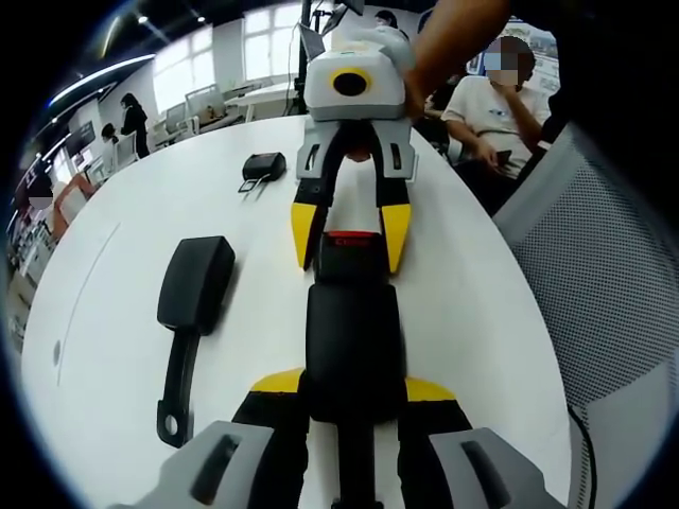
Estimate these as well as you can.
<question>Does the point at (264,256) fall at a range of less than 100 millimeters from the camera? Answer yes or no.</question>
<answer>no</answer>
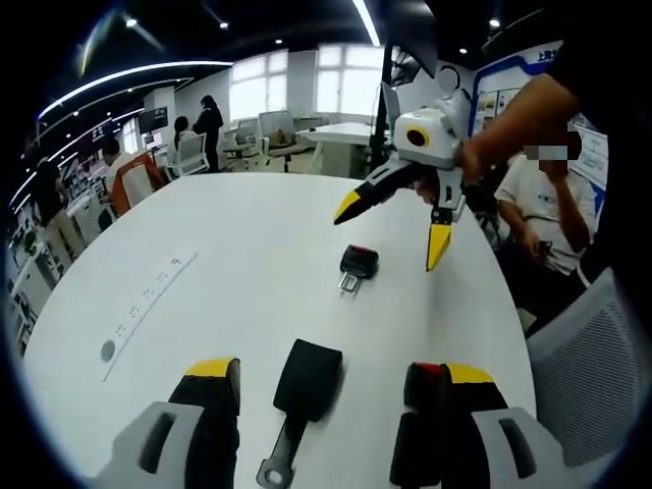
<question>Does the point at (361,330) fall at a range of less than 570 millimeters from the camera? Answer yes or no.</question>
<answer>yes</answer>
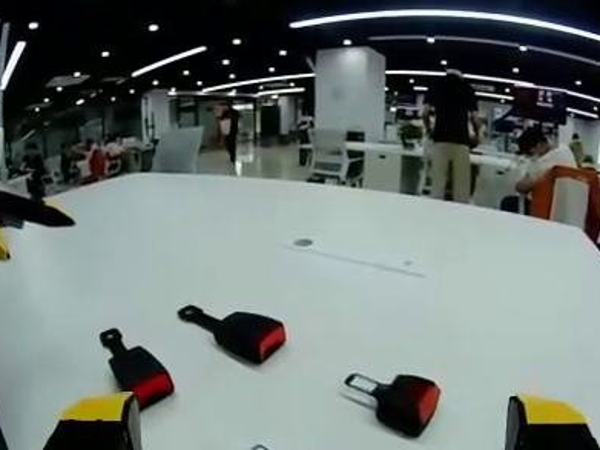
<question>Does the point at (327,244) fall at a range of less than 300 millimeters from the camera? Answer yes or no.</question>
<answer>no</answer>
